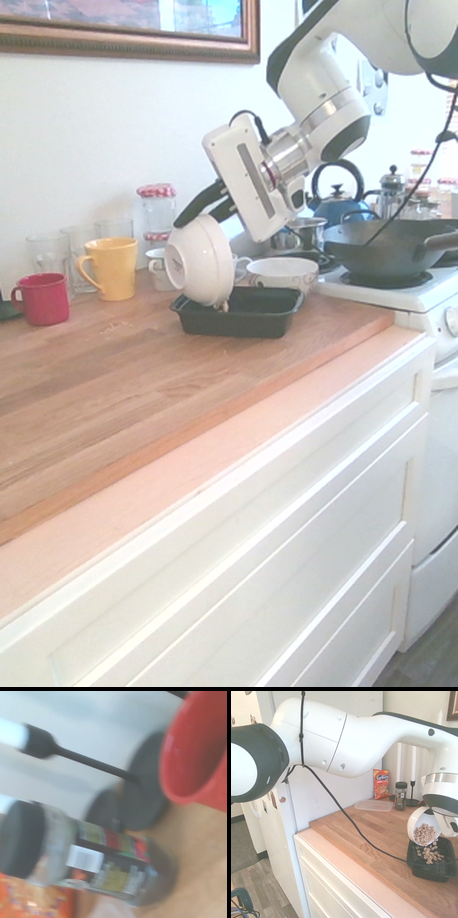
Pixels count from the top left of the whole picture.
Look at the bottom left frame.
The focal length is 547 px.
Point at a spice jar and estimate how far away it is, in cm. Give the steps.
Location: (81, 855)
Endpoints: (77, 887), (96, 825)
Size in pixels = √((96 − 77)² + (887 − 825)²) = 65 px
True size ≈ 5.7 cm
Distance from the camera = focal length × true size ÷ size in pixels = 547 × 5.7 ÷ 65 = 48.0 cm
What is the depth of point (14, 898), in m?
0.680
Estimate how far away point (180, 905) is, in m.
0.497
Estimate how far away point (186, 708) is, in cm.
41.7
